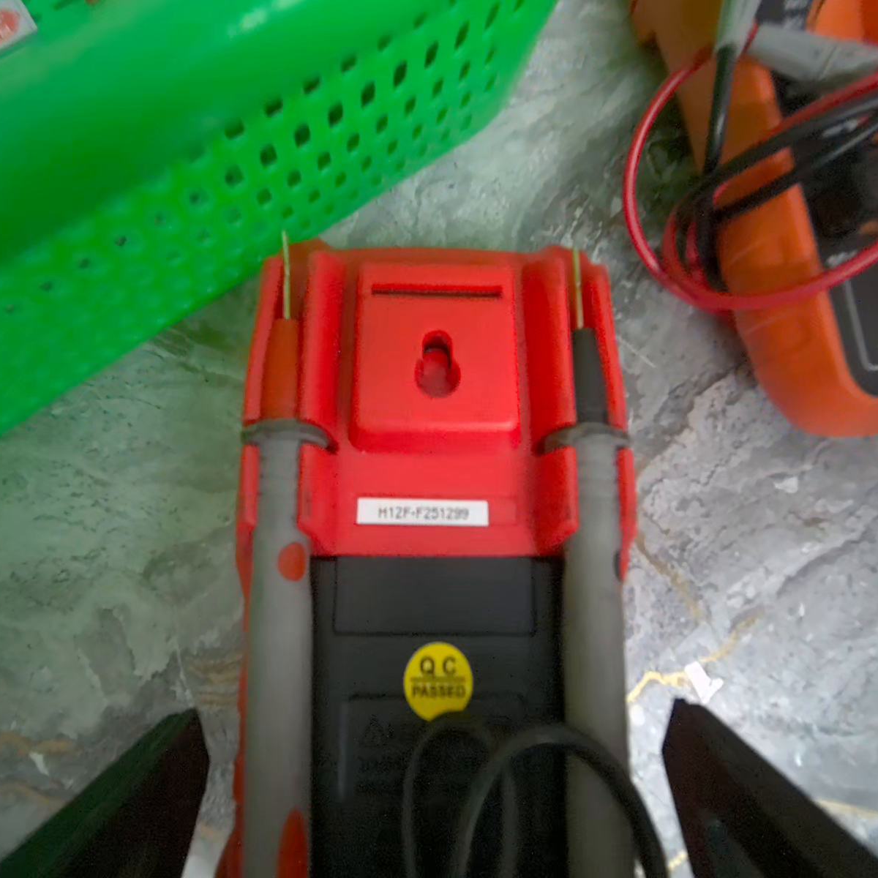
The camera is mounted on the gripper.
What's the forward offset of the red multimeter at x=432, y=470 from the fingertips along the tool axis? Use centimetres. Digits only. 2.0
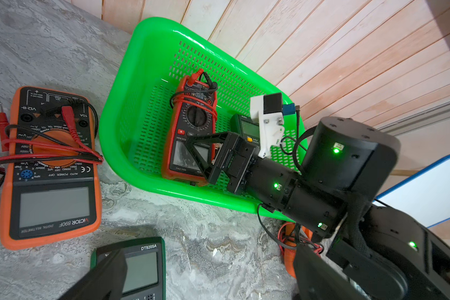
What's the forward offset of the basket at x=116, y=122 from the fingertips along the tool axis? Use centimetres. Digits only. 13.1
